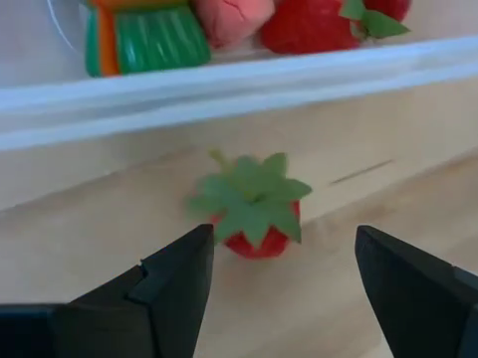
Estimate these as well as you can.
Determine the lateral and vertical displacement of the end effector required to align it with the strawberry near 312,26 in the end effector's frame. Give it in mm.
8 millimetres to the right / 67 millimetres up.
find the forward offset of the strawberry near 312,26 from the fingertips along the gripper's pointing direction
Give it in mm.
22 millimetres.
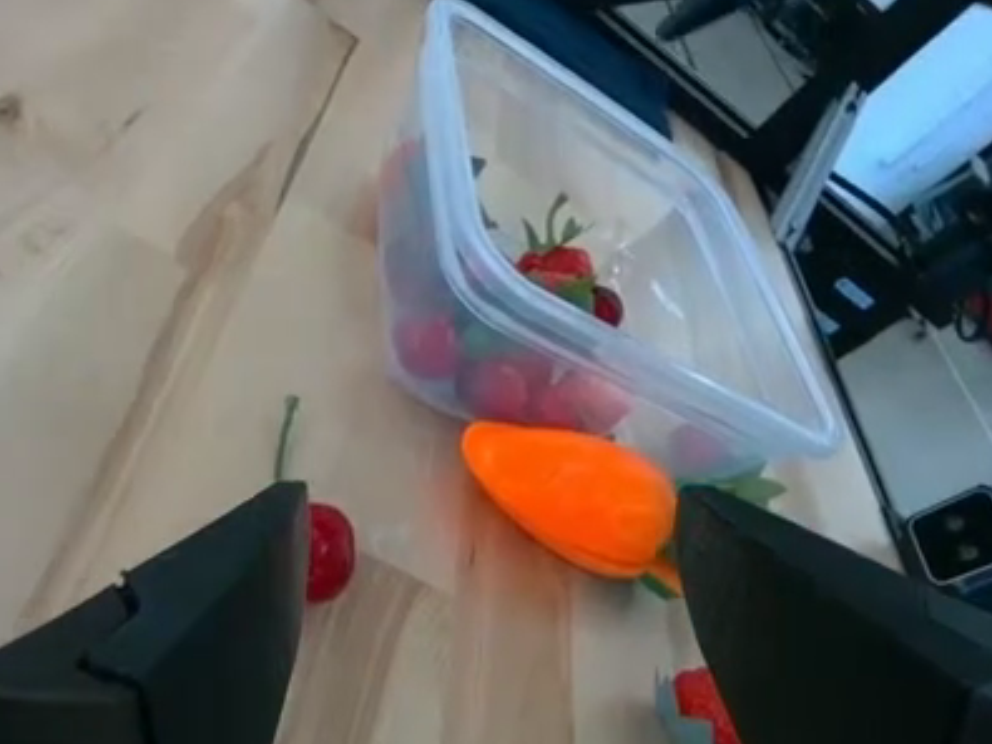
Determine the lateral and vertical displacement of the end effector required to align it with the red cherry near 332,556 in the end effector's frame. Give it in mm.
29 millimetres to the left / 40 millimetres down.
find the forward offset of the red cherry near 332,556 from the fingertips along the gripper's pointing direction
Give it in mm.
52 millimetres.
